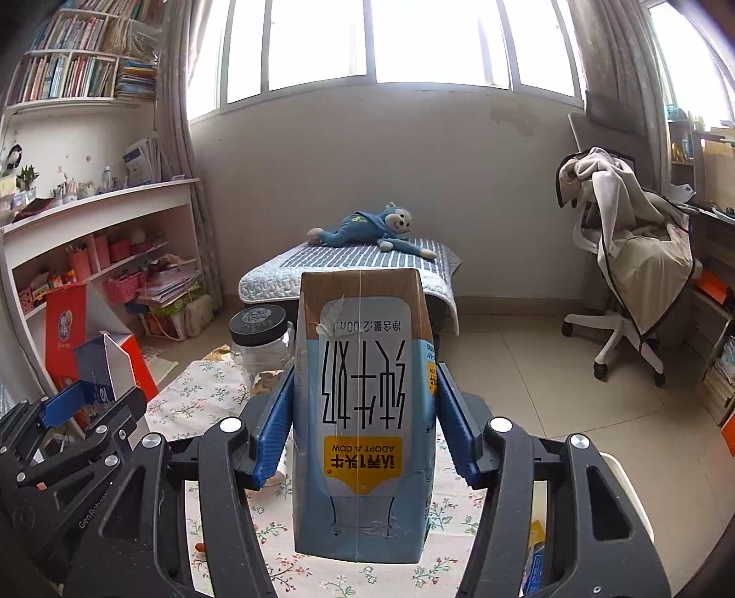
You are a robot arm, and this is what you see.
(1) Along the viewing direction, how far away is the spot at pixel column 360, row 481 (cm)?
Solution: 8cm
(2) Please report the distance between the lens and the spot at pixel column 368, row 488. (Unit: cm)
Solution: 8cm
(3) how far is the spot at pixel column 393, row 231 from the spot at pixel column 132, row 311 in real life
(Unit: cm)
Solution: 132cm
